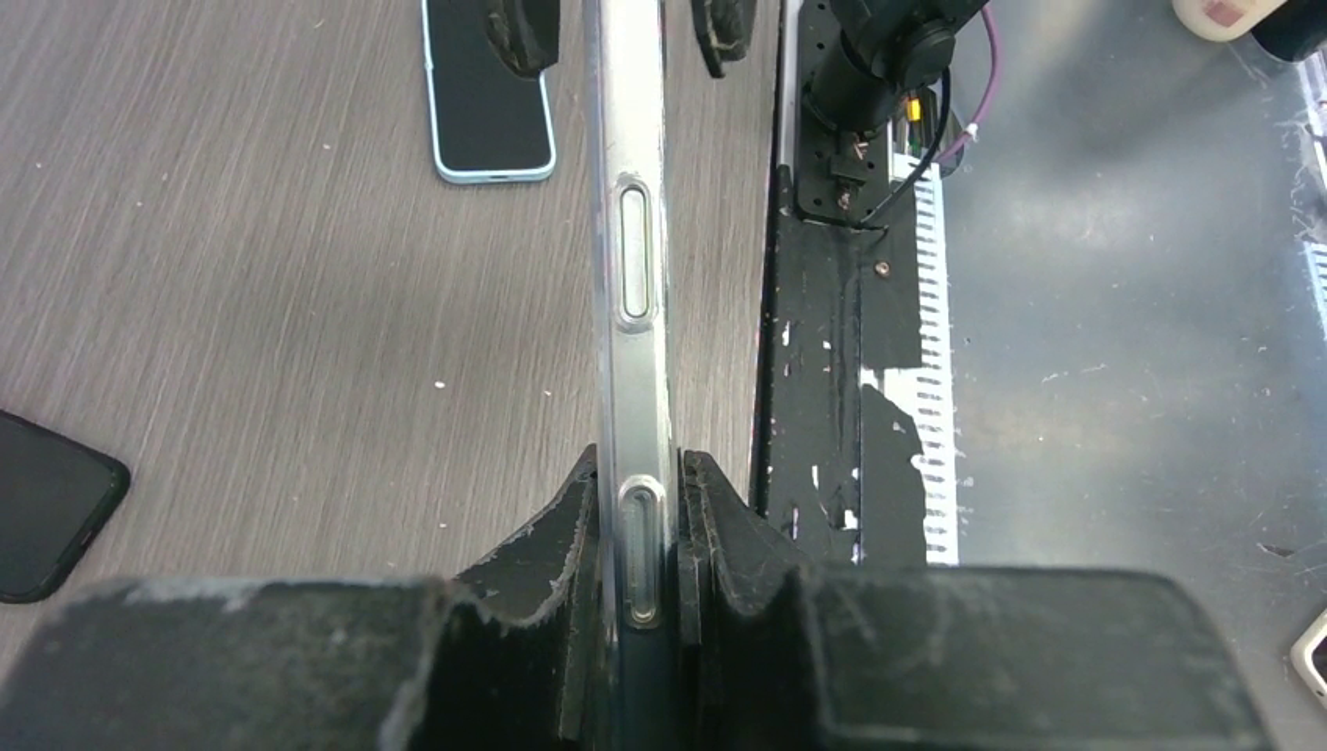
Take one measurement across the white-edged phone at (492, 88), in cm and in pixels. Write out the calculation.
True size ≈ 7.7 cm
Edges: (427, 95), (544, 84)
Size in the image = √((544 − 427)² + (95 − 84)²) = 118 px
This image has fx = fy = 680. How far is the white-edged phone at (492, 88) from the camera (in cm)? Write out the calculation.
Distance = focal length × true size / size in the image = 680 × 7.7 / 118 = 44.4 cm
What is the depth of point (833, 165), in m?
0.480
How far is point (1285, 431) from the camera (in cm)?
50.3
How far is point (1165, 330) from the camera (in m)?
0.509
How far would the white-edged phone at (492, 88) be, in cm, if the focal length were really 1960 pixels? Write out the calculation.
Distance = focal length × true size / size in the image = 1960 × 7.7 / 118 = 127.9 cm
